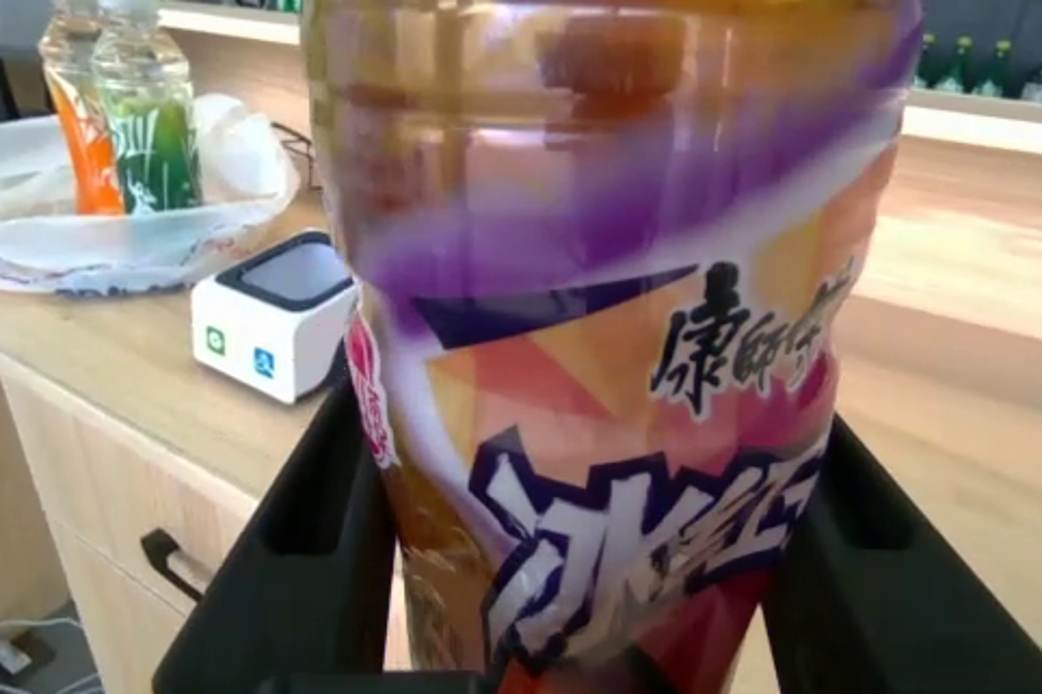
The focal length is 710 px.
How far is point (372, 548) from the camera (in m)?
0.087
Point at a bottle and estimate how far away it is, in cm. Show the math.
Location: (139, 61)
Endpoints: (102, 100), (191, 87)
Apparent size = sqrt((191 - 102)**2 + (100 - 87)**2) = 90 px
True size ~ 6.4 cm
Distance from the camera = focal length * true size / apparent size = 710 * 6.4 / 90 = 50.5 cm
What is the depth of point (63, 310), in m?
0.524
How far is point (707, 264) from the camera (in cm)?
6.3
